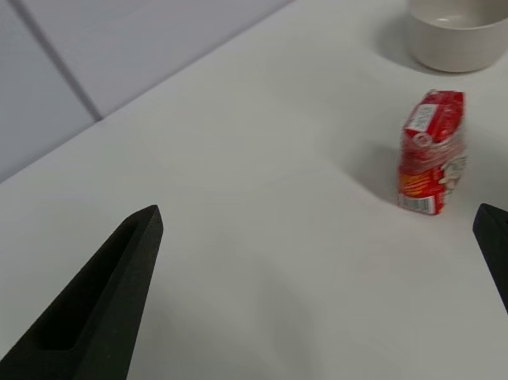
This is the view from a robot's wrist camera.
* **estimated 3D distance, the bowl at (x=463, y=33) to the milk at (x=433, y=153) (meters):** 0.17
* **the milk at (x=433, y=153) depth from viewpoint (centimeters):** 29
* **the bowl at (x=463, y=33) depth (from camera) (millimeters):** 378
